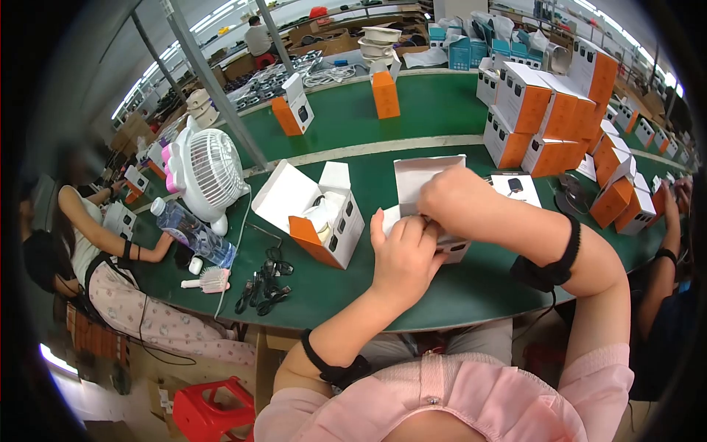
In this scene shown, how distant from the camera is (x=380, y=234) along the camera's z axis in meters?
0.29

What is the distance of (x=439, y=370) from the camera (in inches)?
8.95

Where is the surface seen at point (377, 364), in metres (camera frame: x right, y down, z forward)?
(0.033, 0.334, 0.460)

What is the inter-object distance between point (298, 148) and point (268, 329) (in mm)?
678

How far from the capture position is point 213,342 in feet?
2.08

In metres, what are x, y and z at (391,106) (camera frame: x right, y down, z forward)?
(0.076, -0.321, 0.562)

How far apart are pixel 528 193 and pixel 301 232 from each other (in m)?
0.45

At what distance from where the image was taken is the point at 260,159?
0.54m

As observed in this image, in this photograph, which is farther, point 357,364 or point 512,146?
point 512,146

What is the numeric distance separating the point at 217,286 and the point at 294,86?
0.55m

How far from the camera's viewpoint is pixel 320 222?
325mm

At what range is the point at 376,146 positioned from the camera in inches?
21.18

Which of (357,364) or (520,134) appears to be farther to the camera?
(520,134)

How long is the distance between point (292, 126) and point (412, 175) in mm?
486

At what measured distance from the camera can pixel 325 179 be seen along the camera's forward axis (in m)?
0.35

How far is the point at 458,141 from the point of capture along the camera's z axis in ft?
1.64

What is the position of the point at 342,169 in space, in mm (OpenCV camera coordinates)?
(-33, -83, 344)

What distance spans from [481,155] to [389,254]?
574 mm

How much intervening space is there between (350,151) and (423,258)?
0.38 meters

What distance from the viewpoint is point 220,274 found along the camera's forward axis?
429 millimetres
